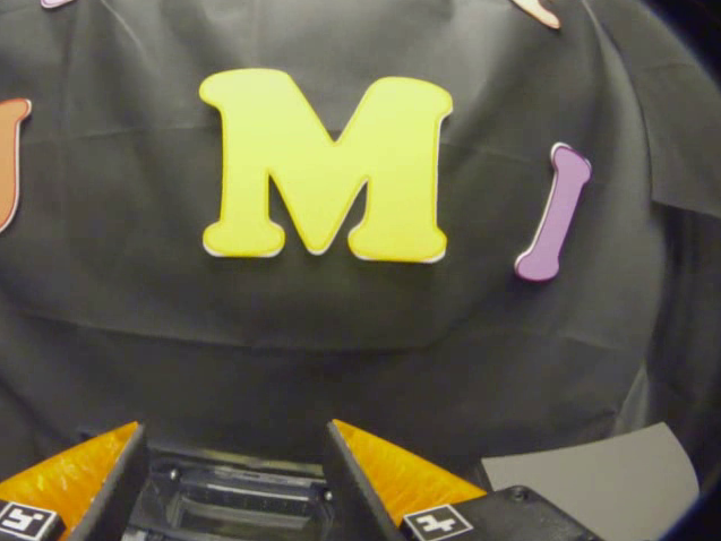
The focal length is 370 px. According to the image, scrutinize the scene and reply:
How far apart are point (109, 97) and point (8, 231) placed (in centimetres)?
31.9

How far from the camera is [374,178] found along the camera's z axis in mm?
492

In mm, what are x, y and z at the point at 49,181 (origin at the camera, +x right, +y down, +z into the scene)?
(-462, -173, 394)

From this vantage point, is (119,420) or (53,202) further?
(119,420)

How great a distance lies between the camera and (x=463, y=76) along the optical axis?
1.577ft

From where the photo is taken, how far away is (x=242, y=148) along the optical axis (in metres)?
0.447

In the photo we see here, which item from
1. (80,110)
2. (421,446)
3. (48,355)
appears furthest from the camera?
(421,446)

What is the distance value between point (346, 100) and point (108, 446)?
19.99 inches

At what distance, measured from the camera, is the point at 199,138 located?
0.435 metres

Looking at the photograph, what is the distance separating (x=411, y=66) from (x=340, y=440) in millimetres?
545

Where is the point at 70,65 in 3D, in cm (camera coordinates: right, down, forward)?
(-41.0, -39.7, 34.6)

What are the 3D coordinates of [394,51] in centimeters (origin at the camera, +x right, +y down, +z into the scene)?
(8.4, -36.8, 45.0)

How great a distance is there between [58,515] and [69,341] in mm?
608

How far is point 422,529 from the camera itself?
69mm

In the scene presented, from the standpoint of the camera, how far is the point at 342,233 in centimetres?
50.9

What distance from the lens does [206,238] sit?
0.472 metres

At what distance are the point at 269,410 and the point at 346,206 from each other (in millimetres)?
412

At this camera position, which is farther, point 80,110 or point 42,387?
point 42,387

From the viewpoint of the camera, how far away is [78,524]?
0.047m

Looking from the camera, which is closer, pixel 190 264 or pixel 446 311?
pixel 190 264

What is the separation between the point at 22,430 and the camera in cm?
49.0

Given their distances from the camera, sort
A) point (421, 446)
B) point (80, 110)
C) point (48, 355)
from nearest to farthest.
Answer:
1. point (80, 110)
2. point (48, 355)
3. point (421, 446)

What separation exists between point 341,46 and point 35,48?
0.520 metres
